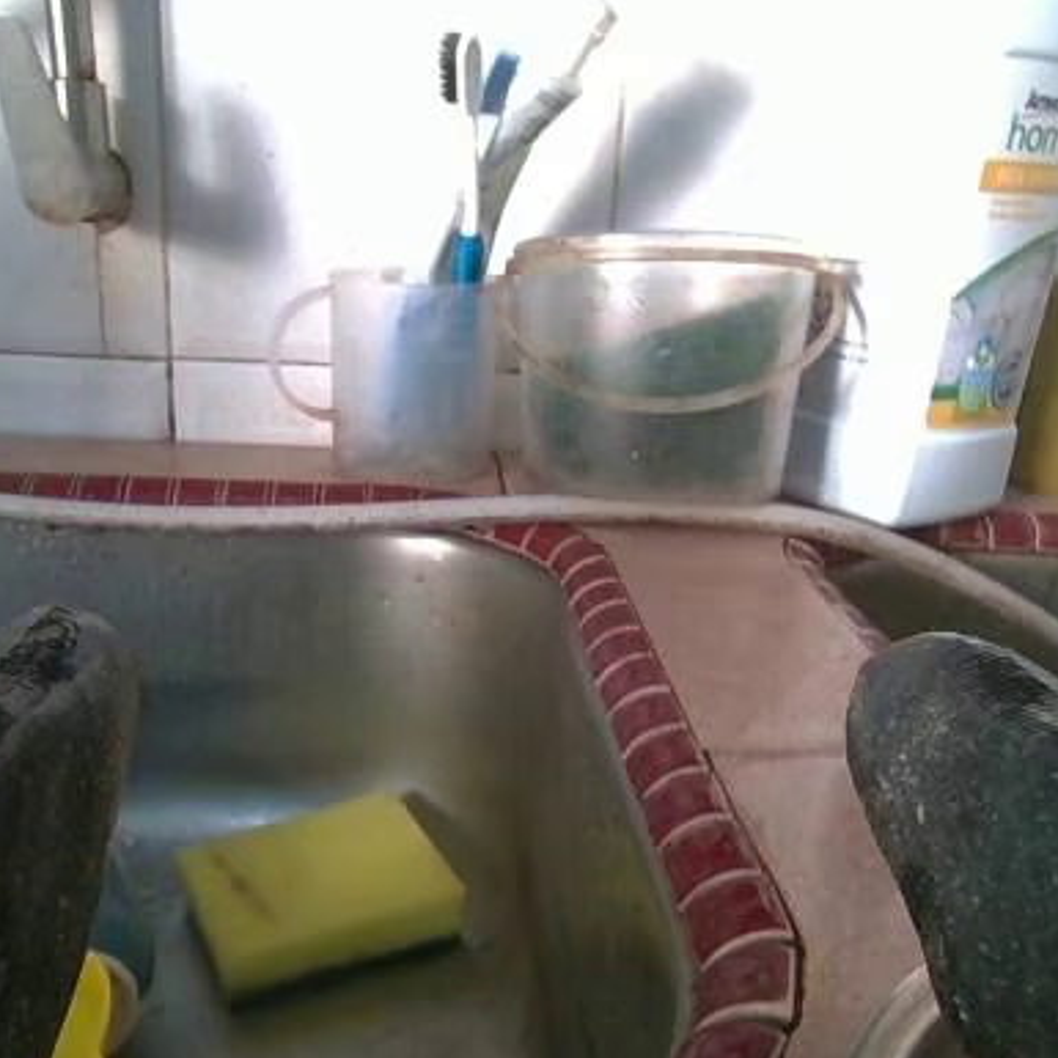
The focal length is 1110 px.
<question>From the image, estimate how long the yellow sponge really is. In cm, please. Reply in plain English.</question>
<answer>A ruler laid along the yellow sponge would read about 9.2 cm.</answer>
